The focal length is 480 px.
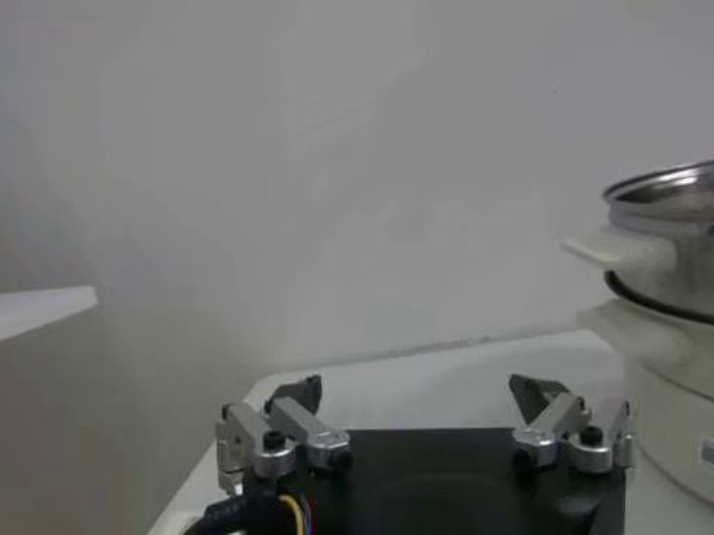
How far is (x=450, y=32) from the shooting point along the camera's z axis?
59.5 centimetres

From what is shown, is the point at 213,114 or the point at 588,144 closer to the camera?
the point at 588,144

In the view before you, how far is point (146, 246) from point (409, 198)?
39.0cm

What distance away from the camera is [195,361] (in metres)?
0.761

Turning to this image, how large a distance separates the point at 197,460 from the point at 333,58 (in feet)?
2.178

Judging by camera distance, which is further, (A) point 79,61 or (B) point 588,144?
(A) point 79,61

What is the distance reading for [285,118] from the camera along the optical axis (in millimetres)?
648

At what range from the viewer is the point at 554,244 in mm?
645

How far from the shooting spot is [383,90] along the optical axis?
0.623 metres

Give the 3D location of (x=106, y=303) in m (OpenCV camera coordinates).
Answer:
(-0.378, 0.054, 0.752)

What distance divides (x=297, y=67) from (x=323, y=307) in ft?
1.083

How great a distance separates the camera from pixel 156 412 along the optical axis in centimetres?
79.5

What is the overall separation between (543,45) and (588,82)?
0.074 metres

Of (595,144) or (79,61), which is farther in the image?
(79,61)

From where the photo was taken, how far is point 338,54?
0.619m

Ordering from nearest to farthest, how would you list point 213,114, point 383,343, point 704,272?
point 704,272, point 213,114, point 383,343

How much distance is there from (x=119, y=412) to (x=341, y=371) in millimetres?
393

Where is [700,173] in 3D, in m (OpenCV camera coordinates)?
(0.322, -0.088, 0.422)

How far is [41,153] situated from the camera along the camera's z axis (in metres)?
0.702

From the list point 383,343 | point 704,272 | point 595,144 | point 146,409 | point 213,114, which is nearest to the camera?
point 704,272

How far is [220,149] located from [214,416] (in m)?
0.420

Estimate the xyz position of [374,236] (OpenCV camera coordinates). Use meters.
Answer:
(0.026, -0.044, 0.674)

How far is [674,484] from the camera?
34.1 centimetres
